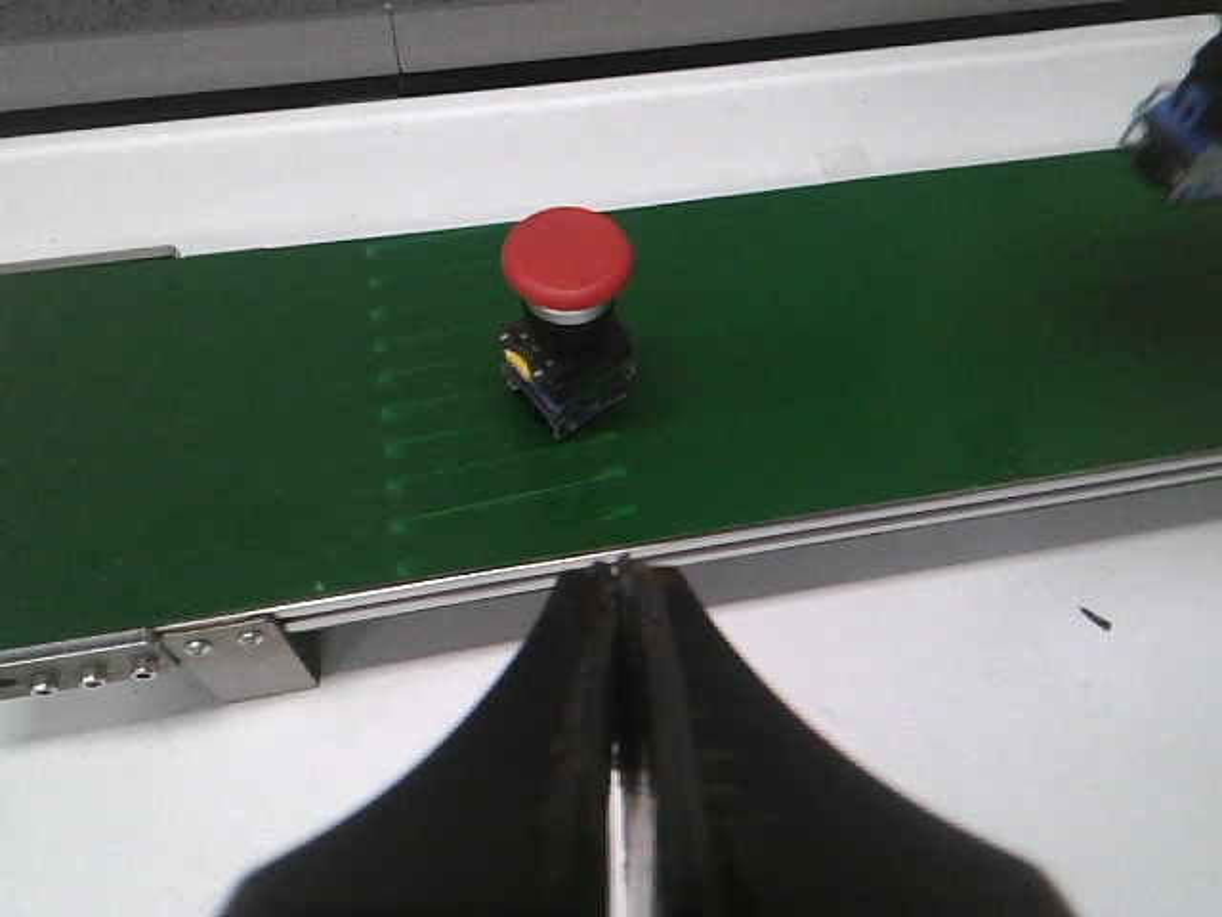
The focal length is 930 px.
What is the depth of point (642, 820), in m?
0.091
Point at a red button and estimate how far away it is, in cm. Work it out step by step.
Pixel: (566, 256)
Endpoints: (503, 258), (632, 258)
Span in pixels = 632 - 503 = 129 px
True span ≈ 3.8 cm
Distance = focal length * true span / span in pixels = 930 * 3.8 / 129 = 27.4 cm
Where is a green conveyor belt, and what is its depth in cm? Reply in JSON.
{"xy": [249, 428], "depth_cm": 32.1}
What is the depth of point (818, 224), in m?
0.385
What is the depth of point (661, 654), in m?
0.093
